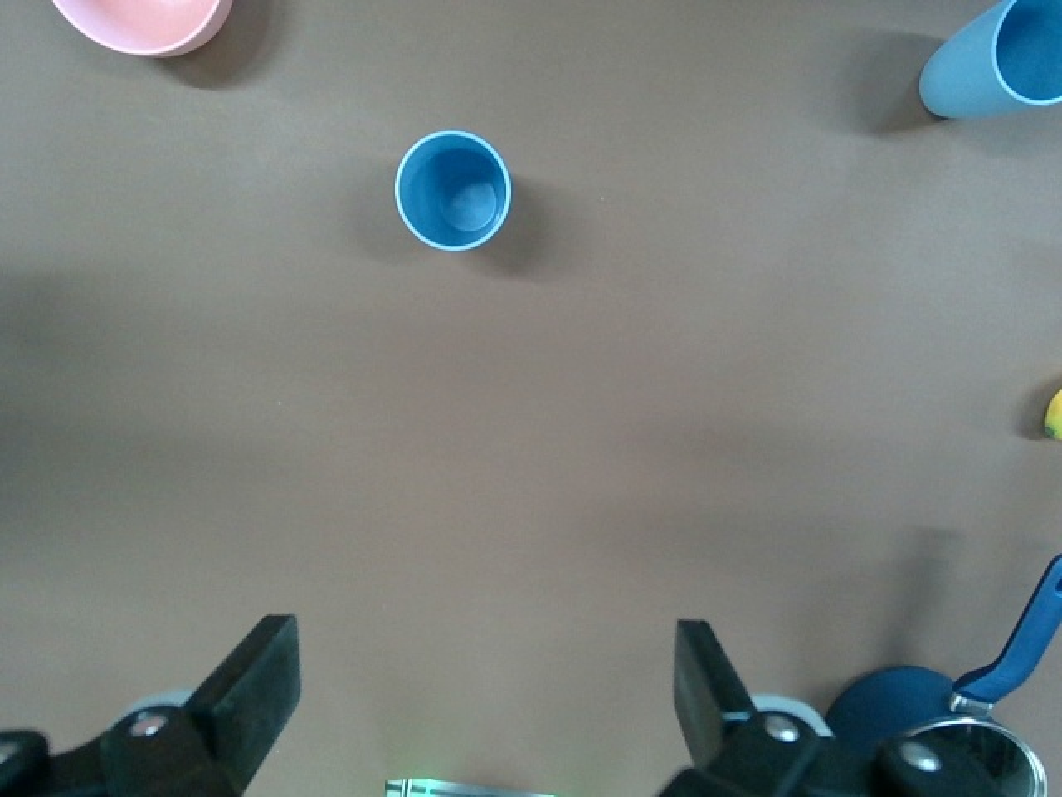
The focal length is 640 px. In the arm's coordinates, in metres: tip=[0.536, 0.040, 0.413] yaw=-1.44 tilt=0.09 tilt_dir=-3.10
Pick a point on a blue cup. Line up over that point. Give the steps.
Blue cup: pixel (452, 181)
Spot straight below the gripper: (521, 373)
Gap right in the picture ≈ -0.054 m
Gap up in the picture ≈ 0.163 m
Picture right, in the arm's axes = (cos(yaw), sin(yaw)) = (cos(-1.44), sin(-1.44)) = (0.130, -0.991)
Picture up, in the arm's axes = (-sin(yaw), cos(yaw)) = (0.991, 0.130)
Move = gap right * picture right + gap up * picture up = -0.054 * (0.130, -0.991) + 0.163 * (0.991, 0.130) = (0.155, 0.075) m
New position = tip + move = (0.536, 0.040) + (0.155, 0.075) = (0.691, 0.115) m
Distance to move = sqrt(0.155^2 + 0.075^2) = 0.172 m
Lined up already (within 0.02 m)? 0.172 >= 0.02, so no
